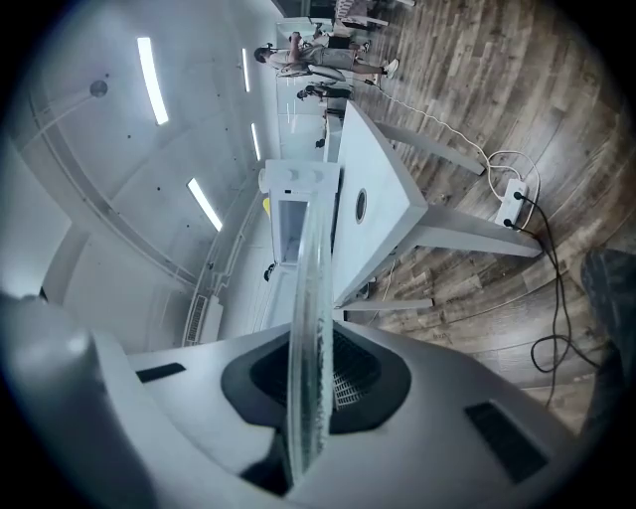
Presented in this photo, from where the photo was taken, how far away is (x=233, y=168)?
363.4cm

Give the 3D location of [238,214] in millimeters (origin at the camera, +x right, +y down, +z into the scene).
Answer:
(-2219, -991, 3679)

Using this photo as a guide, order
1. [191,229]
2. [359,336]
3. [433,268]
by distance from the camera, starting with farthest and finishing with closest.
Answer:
[191,229], [433,268], [359,336]

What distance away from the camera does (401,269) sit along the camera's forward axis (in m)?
1.274

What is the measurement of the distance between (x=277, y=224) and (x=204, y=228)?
3.457 m

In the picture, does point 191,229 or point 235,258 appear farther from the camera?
point 235,258

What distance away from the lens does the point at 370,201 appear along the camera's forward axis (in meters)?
0.215

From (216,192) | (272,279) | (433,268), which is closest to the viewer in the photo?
(272,279)

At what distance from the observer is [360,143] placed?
0.267 meters

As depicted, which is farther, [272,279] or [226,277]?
[226,277]

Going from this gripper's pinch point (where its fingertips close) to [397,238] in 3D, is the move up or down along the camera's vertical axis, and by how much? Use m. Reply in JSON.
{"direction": "up", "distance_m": 0.068}

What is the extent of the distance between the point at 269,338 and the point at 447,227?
0.821ft

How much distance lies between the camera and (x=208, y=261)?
2568 mm

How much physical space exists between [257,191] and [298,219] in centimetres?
408.2

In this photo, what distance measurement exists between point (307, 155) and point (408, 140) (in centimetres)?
479.4

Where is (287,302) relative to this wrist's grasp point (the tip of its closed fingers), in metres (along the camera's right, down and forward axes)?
(-0.107, 0.126, 0.392)

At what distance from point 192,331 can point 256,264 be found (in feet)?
6.476

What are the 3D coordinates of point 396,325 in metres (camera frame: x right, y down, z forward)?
(0.716, 0.708, 1.251)

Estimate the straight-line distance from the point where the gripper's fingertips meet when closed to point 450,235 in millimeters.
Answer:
234

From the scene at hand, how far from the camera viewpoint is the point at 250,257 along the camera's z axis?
351.2 cm

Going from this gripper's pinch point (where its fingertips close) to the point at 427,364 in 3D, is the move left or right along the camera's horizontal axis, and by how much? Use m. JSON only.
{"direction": "right", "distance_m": 0.055}

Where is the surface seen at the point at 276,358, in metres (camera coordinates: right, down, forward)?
(-0.023, 0.056, 0.067)

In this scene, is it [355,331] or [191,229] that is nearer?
[355,331]

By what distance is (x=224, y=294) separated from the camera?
2.989 metres

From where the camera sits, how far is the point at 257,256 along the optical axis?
139.77 inches

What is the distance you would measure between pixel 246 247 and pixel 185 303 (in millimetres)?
1945

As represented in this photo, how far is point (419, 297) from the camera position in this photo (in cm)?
98.7
